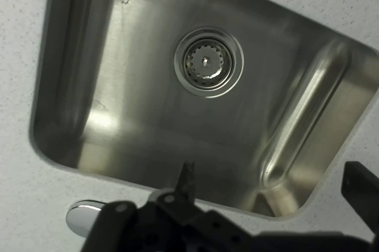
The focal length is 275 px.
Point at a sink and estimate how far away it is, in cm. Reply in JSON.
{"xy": [142, 112], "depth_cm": 49.0}
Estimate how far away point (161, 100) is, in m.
0.49
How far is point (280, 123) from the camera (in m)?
0.51
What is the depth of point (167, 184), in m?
0.42
